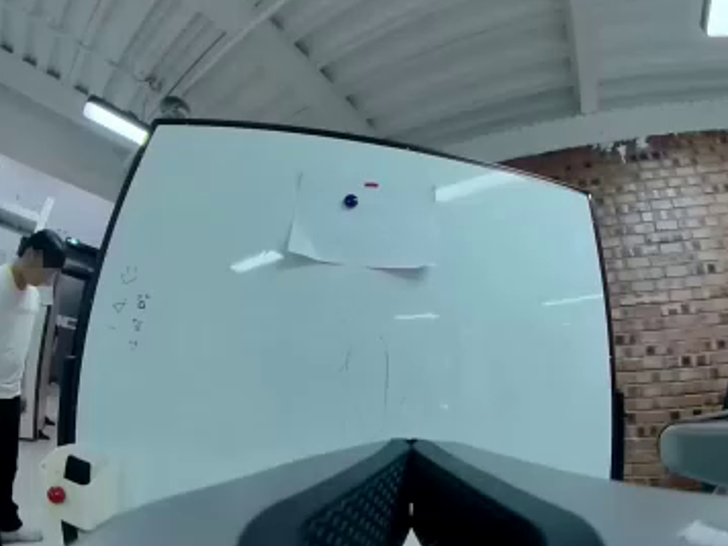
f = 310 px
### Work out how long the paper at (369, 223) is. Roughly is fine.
11 inches

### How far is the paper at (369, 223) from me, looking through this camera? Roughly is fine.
24 inches

